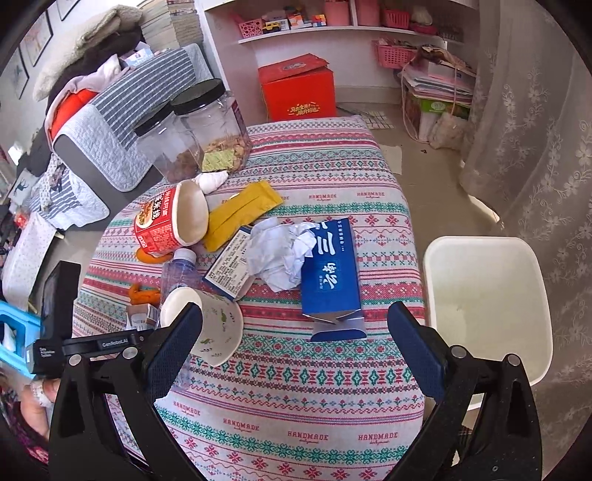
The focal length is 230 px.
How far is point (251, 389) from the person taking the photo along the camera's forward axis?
7.98 inches

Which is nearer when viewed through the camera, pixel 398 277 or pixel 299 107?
pixel 398 277

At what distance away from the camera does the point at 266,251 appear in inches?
9.36

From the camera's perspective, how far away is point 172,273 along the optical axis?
25.2cm

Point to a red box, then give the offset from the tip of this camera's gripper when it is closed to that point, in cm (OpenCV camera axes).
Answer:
[296,88], offset (-0.1, -57.2, 54.1)

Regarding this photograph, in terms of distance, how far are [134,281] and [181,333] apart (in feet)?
1.01

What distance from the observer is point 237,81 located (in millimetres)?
708

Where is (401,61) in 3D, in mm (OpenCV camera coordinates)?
(434, -744, 646)

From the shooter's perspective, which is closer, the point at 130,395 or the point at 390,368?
the point at 130,395

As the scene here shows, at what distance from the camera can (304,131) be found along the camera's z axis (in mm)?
426

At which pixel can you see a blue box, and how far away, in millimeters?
(329, 269), 223 millimeters

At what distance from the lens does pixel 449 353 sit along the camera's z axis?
0.200 ft

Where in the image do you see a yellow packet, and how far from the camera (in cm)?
[241, 214], 31.7 cm

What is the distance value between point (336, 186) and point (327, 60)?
95.4 cm

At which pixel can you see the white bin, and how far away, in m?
(485, 303), 0.330 m

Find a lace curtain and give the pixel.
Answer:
(536, 147)

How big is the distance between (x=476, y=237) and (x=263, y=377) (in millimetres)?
326

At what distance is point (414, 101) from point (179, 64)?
942mm

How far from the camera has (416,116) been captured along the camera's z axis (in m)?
0.73

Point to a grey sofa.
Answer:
(122, 118)

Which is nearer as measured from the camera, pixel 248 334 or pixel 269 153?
pixel 248 334

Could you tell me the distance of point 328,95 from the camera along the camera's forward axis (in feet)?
2.32

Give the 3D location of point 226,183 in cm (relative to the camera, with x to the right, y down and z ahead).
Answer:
(-11.9, -9.9, 37.2)
